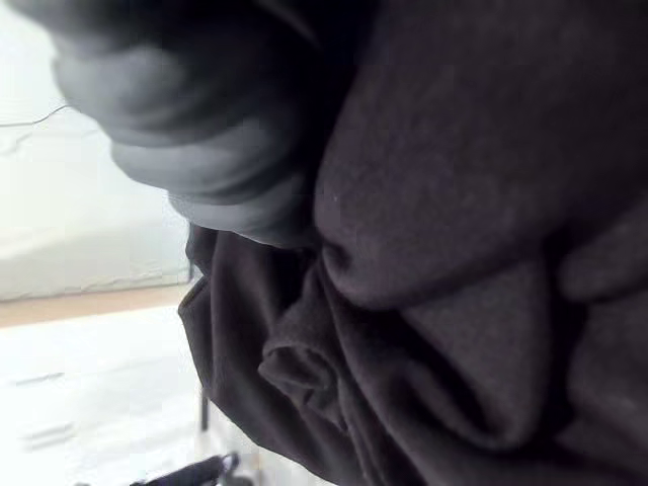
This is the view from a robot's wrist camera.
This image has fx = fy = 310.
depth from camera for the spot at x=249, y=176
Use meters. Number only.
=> 0.066
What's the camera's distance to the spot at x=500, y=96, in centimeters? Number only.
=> 4.2
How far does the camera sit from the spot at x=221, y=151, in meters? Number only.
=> 0.062
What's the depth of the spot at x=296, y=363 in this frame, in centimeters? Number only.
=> 8.0
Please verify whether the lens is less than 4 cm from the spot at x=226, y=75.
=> No
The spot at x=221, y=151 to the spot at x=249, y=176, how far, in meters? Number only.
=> 0.007
